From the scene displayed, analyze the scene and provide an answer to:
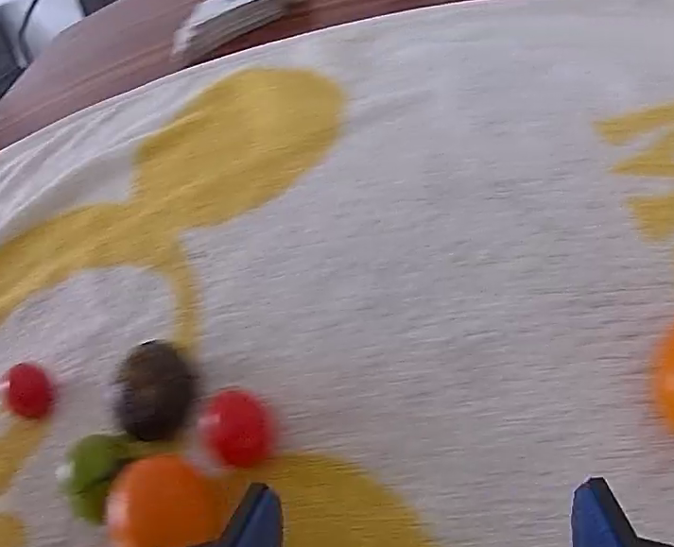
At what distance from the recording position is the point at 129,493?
0.563 ft

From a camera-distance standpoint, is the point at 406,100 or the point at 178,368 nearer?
the point at 178,368

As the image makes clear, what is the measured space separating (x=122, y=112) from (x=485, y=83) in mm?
295

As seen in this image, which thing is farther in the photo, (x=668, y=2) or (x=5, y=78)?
(x=5, y=78)

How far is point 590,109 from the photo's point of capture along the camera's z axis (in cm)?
24.0

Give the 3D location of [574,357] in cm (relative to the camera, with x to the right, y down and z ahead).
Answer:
(7.5, 2.6, 17.3)

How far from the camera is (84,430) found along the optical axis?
0.239 metres

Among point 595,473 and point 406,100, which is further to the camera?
point 406,100

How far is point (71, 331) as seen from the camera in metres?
0.286

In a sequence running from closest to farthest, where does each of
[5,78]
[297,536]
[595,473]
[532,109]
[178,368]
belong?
[595,473] < [297,536] < [178,368] < [532,109] < [5,78]

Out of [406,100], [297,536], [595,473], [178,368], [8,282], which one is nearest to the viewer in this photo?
[595,473]

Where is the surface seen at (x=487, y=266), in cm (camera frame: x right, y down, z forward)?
(5.5, -0.3, 20.8)

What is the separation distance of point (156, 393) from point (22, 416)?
4.00 inches

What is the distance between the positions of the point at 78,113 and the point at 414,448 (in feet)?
1.442

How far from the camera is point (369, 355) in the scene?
204 mm

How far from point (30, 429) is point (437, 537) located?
0.687ft

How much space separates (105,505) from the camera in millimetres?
185

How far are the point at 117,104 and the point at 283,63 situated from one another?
0.561ft

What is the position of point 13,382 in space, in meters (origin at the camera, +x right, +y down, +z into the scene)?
(-0.160, 0.047, 0.250)

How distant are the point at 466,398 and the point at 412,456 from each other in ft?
0.084

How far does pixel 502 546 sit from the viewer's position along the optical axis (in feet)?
0.477

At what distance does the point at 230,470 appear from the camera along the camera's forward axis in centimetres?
19.6

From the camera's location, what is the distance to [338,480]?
0.179 metres
